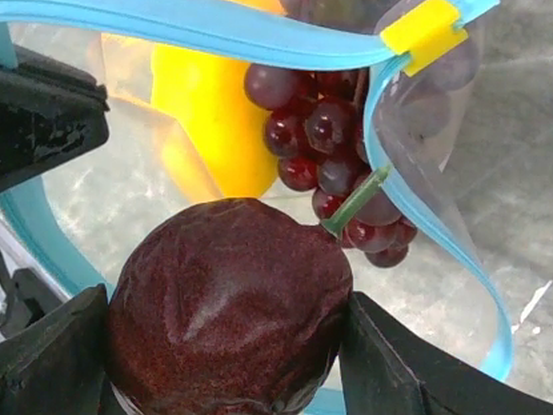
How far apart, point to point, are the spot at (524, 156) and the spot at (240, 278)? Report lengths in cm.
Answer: About 21 cm.
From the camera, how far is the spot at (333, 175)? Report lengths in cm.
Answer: About 22 cm.
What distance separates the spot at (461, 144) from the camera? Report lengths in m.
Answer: About 0.30 m.
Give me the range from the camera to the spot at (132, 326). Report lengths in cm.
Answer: About 12 cm.
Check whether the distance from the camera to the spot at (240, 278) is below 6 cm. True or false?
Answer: False.
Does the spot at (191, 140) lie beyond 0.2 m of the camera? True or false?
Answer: True.
